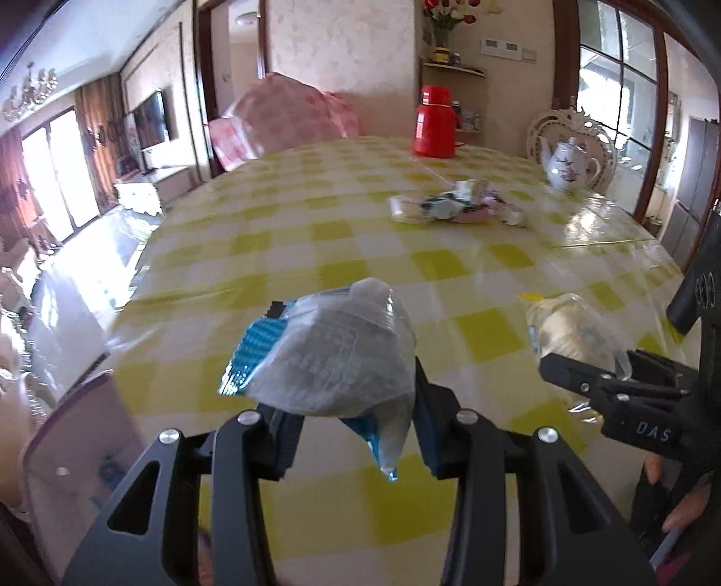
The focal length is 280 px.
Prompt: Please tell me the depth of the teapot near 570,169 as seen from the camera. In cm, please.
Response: 53.7 centimeters

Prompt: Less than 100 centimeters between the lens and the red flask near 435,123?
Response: Yes

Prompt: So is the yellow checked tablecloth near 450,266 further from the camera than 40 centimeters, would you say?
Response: No

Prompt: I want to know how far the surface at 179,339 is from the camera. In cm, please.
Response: 22.7 centimeters

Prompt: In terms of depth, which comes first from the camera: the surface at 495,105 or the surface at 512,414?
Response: The surface at 512,414

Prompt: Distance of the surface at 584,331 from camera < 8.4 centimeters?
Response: No

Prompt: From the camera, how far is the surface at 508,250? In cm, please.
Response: 34.1 centimeters

